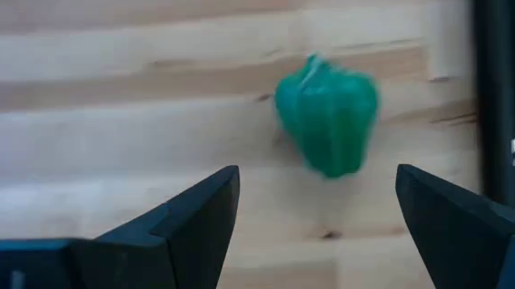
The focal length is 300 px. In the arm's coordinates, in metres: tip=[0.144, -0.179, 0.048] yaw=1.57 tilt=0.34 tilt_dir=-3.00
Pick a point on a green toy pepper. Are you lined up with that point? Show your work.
Green toy pepper: pixel (326, 123)
Going straight down, the gripper lands at: (318, 163)
Offset right in the picture ≈ 0.003 m
Offset up in the picture ≈ 0.020 m
Picture right, in the arm's axes = (cos(yaw), sin(yaw)) = (cos(1.57), sin(1.57)) = (0.001, 1.000)
Picture up, in the arm's axes = (-sin(yaw), cos(yaw)) = (-1.000, 0.001)
Move = offset right · picture right + offset up · picture up = 0.003 · (0.001, 1.000) + 0.020 · (-1.000, 0.001) = (-0.020, 0.003) m
New position = tip + move = (0.144, -0.179) + (-0.020, 0.003) = (0.124, -0.176) m
Distance to move = √((-0.020)² + 0.003²) = 0.02022 m
Lined up (within 0.02 m)? 0.02022 ≥ 0.02, so no
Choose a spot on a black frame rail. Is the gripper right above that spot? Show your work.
Black frame rail: pixel (503, 81)
Going straight down, the gripper lands at: (318, 163)
Offset right in the picture ≈ 0.098 m
Offset up in the picture ≈ 0.042 m
Picture right, in the arm's axes = (cos(yaw), sin(yaw)) = (cos(1.57), sin(1.57)) = (0.001, 1.000)
Picture up, in the arm's axes = (-sin(yaw), cos(yaw)) = (-1.000, 0.001)
Move = offset right · picture right + offset up · picture up = 0.098 · (0.001, 1.000) + 0.042 · (-1.000, 0.001) = (-0.042, 0.098) m
New position = tip + move = (0.144, -0.179) + (-0.042, 0.098) = (0.102, -0.081) m
Distance to move = √((-0.042)² + 0.098²) = 0.107 m
Lined up (within 0.02 m)? 0.107 ≥ 0.02, so no
